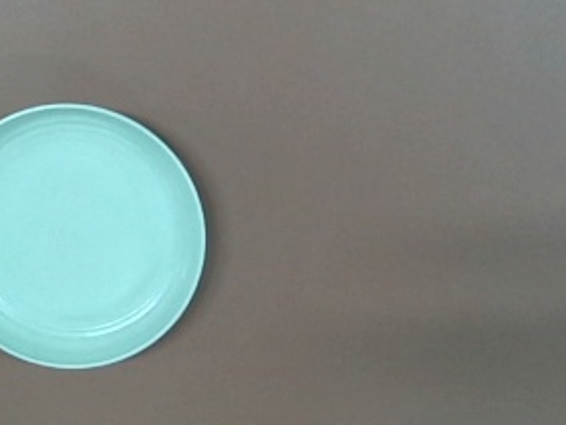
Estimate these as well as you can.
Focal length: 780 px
- the point at (373, 131) z-depth: 590 mm
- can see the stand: no
- green plate pixel: (69, 234)
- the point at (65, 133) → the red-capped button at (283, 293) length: no red-capped button in this image
